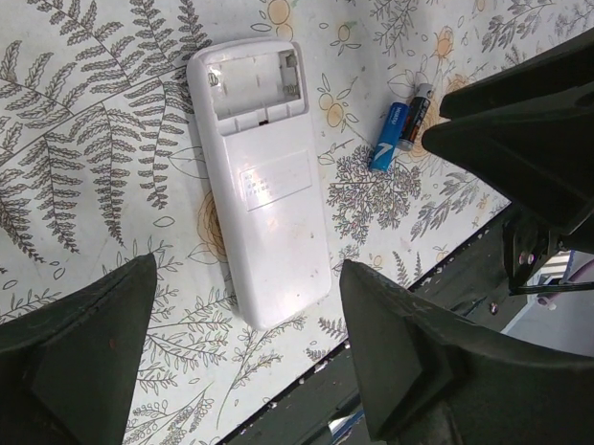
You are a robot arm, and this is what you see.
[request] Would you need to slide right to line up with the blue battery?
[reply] yep
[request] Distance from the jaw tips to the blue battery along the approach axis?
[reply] The gripper's remaining advance to be level with the blue battery is 11.9 cm.
